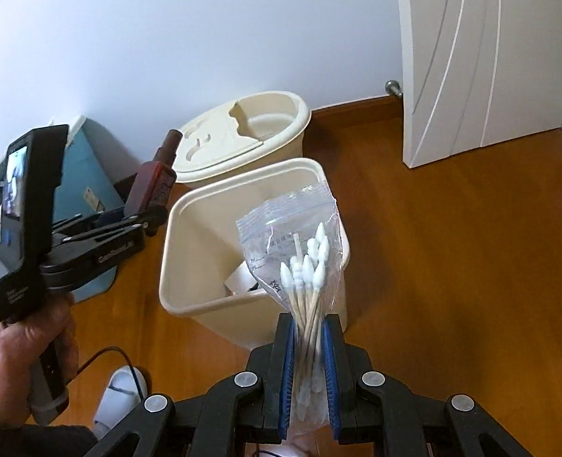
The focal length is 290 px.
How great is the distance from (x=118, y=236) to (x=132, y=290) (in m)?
0.62

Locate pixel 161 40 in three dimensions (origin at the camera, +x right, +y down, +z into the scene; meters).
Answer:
(-0.325, -0.497, 0.602)

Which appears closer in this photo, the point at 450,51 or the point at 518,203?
the point at 450,51

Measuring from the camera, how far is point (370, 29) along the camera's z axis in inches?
25.16

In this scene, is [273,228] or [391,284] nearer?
[273,228]

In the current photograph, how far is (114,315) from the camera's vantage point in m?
0.67

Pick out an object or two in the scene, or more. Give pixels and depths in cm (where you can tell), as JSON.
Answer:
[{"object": "bottle", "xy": [156, 179]}, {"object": "white slipper", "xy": [119, 394], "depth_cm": 47.4}]

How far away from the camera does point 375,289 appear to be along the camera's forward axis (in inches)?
21.04

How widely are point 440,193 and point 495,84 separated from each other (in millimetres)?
345

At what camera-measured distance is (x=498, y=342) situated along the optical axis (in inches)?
15.45

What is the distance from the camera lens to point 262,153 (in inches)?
22.51

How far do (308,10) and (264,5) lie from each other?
0.375 feet

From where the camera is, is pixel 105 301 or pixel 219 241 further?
pixel 105 301

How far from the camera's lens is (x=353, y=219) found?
2.133 ft

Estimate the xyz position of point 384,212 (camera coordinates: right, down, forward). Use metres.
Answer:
(0.238, -0.040, 0.640)

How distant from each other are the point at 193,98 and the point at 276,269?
78.4 centimetres

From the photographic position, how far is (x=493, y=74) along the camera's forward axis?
0.50 metres

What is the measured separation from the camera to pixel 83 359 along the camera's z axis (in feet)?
2.00
